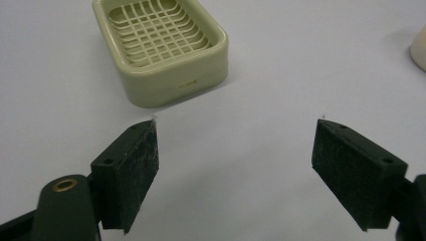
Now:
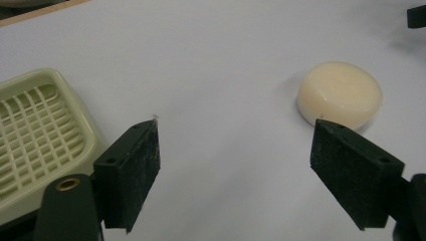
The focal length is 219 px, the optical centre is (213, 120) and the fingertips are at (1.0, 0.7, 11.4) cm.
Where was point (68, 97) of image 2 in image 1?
[196, 7]
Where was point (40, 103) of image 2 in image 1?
[159, 12]
